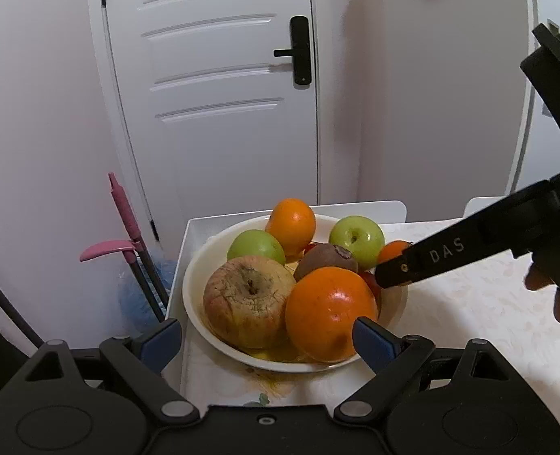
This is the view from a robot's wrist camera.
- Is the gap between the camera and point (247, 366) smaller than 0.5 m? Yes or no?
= yes
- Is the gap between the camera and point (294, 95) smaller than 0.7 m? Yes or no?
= no
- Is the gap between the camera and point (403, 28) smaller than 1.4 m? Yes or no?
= yes
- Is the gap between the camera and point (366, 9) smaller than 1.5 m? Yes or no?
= yes
